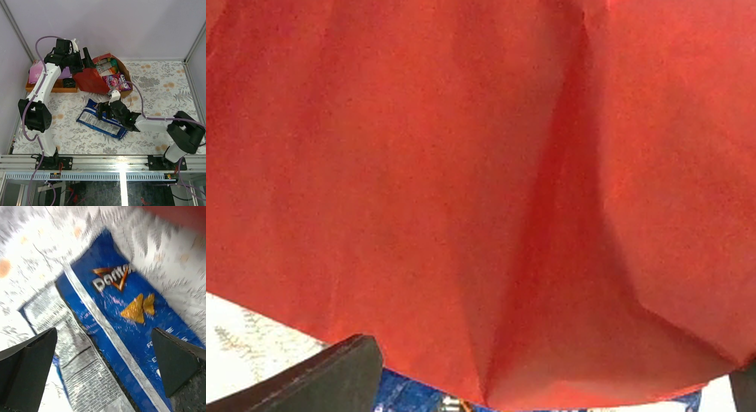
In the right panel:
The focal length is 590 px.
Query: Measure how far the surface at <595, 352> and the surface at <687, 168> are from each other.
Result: That's roughly 5 cm.
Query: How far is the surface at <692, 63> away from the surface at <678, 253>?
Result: 5 cm
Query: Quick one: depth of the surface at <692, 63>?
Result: Close to 15 cm.
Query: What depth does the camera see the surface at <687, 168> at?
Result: 14 cm or so.
